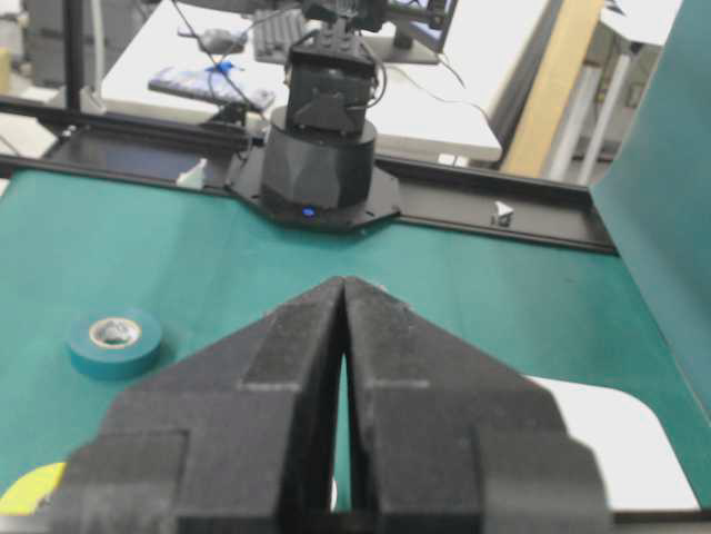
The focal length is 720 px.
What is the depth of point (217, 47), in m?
1.292
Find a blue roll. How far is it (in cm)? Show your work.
Position in the image: (114, 345)
Edge pixels: (69, 349), (160, 340)
Size in pixels = sqrt((160 - 69)^2 + (349 - 340)^2) = 91 px
Physical size: about 6.6 cm
Depth = focal length * physical size / size in pixels = 720 * 6.6 / 91 = 52.2 cm
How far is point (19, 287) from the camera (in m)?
0.616
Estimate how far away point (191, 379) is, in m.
0.094
